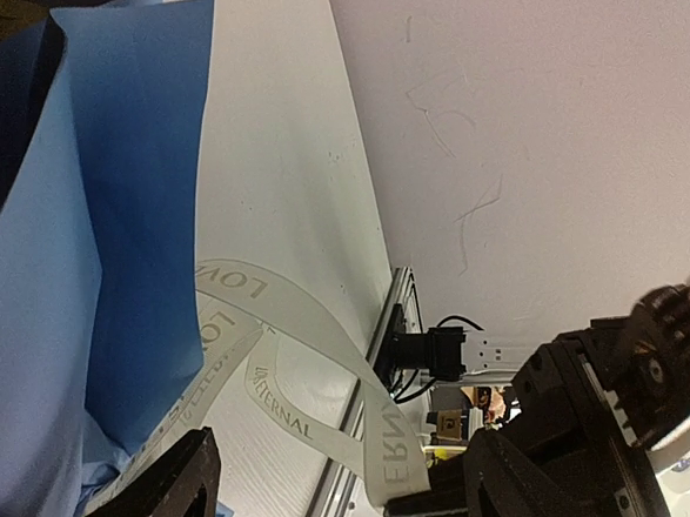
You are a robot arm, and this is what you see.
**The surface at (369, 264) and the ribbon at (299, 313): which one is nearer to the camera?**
The surface at (369, 264) and the ribbon at (299, 313) differ in depth, and the closer of them is the ribbon at (299, 313).

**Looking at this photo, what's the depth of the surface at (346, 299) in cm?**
In this image, the depth of the surface at (346, 299) is roughly 53.8 cm.

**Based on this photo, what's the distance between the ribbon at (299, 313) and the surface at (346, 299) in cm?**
Measured in 3D, the distance from the ribbon at (299, 313) to the surface at (346, 299) is 39.2 cm.

